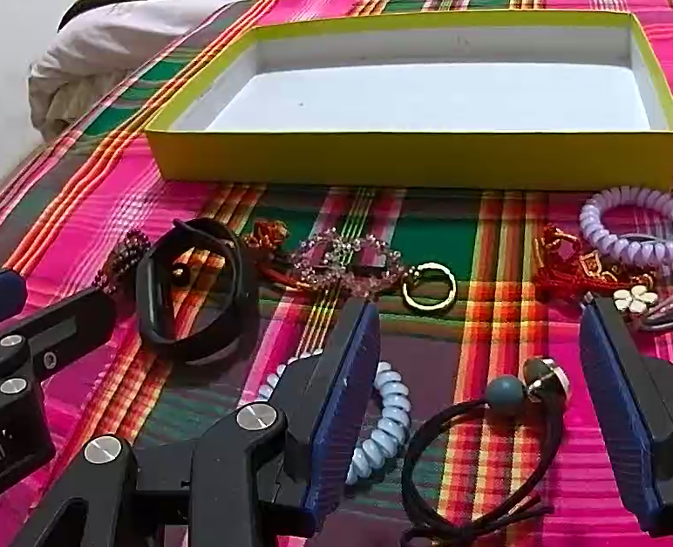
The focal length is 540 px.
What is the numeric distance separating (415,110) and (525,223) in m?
0.12

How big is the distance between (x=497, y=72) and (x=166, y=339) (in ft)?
0.82

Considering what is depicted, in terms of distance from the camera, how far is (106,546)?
61mm

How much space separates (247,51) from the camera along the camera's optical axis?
1.223ft

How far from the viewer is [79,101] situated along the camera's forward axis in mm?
786

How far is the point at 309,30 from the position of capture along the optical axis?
1.190 ft

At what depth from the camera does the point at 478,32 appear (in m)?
0.32

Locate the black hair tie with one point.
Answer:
(480, 457)

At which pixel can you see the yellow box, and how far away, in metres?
(411,152), 0.234 metres

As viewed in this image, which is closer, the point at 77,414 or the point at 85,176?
the point at 77,414

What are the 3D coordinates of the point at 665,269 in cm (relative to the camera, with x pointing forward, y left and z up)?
(18.4, -12.8, -0.2)

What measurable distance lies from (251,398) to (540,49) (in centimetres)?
27.8

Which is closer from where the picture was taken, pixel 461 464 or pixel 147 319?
pixel 461 464

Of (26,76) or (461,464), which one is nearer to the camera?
(461,464)

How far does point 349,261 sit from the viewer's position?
0.22 meters

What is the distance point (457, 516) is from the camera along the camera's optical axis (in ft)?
0.48

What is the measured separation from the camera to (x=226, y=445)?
8.0 centimetres

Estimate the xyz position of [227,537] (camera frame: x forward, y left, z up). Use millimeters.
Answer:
(63, 16, -34)

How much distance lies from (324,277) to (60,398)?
131 mm
